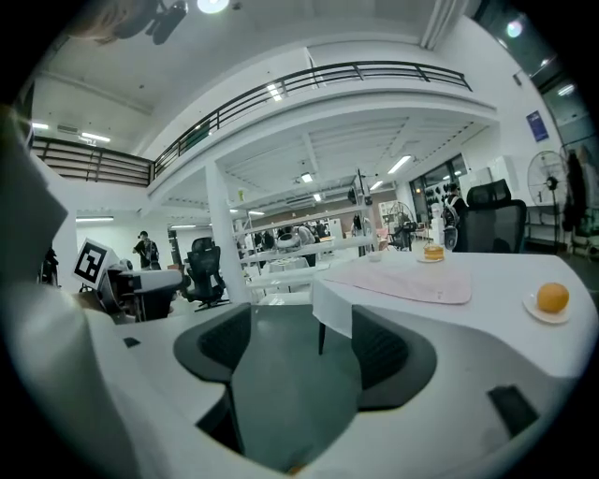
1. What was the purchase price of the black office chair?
The photograph cannot show that.
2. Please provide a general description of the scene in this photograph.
The photograph shows a bright, two-level indoor workspace with white walls and a railed balcony, seen through a wide fisheye lens. In the foreground, a white table holds a pink cloth, a round orange item on a plate and another small plate of food. Office chairs, standing fans, shelving and a few people are visible in the background.
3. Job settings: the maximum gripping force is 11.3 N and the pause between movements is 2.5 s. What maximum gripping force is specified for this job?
11.3 N
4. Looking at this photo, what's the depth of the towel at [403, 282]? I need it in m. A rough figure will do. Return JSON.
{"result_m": 0.5}
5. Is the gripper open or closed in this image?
The gripper appears to be open, with a wide gap between its two dark fingers.
